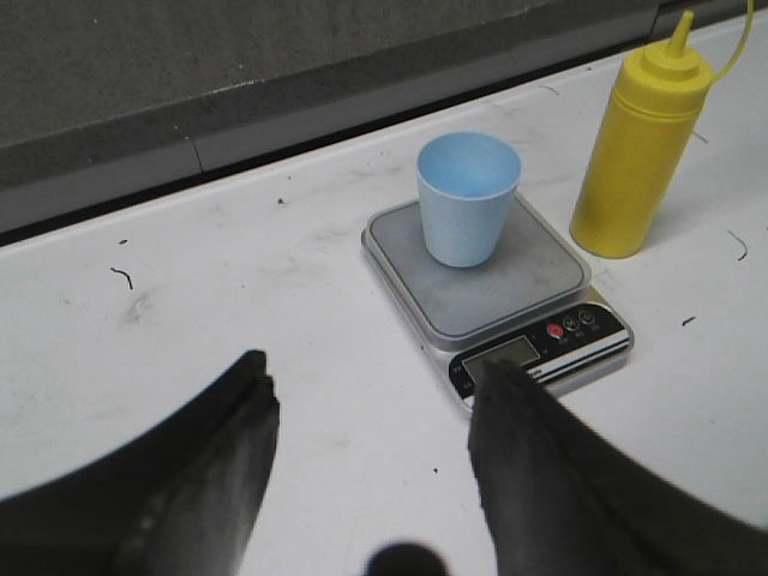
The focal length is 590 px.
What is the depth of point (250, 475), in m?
0.101
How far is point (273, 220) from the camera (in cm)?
55.4
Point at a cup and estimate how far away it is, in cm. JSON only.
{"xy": [468, 168], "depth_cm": 45.1}
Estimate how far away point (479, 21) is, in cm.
61.1
